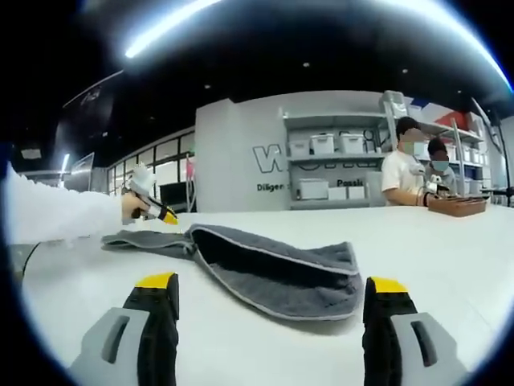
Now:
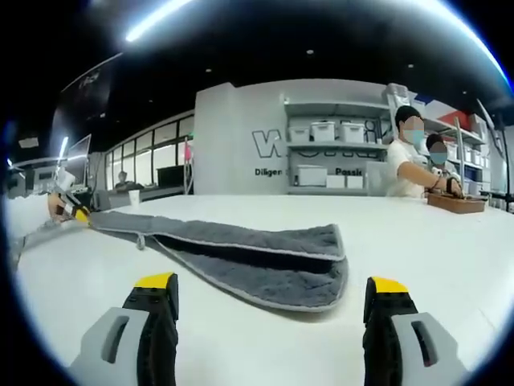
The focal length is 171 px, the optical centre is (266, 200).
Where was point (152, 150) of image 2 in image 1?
[154, 167]
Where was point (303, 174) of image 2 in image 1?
[305, 188]
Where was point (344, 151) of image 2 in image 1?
[345, 162]
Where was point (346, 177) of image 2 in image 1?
[347, 188]
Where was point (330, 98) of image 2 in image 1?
[328, 110]
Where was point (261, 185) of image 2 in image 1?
[263, 200]
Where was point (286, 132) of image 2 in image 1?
[286, 146]
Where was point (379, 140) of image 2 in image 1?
[378, 149]
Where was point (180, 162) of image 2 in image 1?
[182, 179]
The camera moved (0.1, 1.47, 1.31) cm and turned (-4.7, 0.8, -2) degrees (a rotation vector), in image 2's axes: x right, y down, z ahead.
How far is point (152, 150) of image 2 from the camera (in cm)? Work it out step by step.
In image 1: (154, 167)
Lens distortion: too large to triangulate
Estimated depth: about 398.0 cm
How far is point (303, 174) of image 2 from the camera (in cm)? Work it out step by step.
In image 1: (305, 188)
Lens distortion: small
With the camera's turn undone = (305, 188) rotated by (4.7, -0.8, 2) degrees = (303, 175)
Disparity in y = 175 - 174 = 1 px, too small to triangulate
Estimated depth: about 221.5 cm
